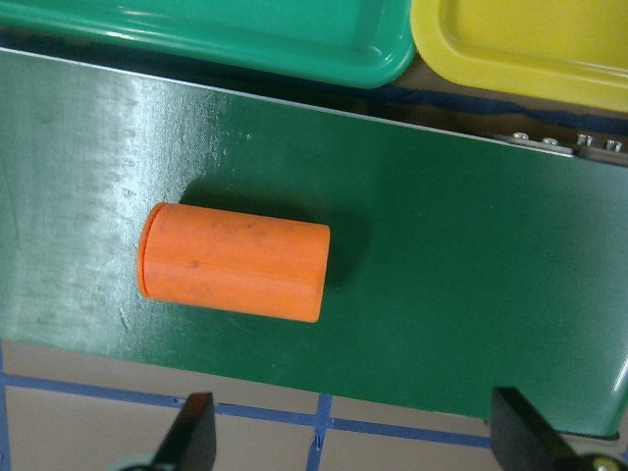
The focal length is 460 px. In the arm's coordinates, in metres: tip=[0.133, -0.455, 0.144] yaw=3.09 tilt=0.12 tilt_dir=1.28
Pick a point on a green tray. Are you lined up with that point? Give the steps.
Green tray: at (354, 43)
Where the gripper would land: (343, 311)
Error right in the image ≈ 0.009 m
Error up in the image ≈ 0.141 m
Image right, in the arm's axes = (cos(yaw), sin(yaw)) = (cos(3.09), sin(3.09)) = (-0.999, 0.052)
Image up, in the arm's axes = (-sin(yaw), cos(yaw)) = (-0.052, -0.999)
Move = error right · image right + error up · image up = 0.009 · (-0.999, 0.052) + 0.141 · (-0.052, -0.999) = (-0.016, -0.140) m
Target = tip + move = (0.133, -0.455) + (-0.016, -0.140) = (0.117, -0.595) m
Length of the move = √((-0.016)² + (-0.140)²) = 0.141 m
Lined up (within 0.02 m)? 0.141 ≥ 0.02, so no
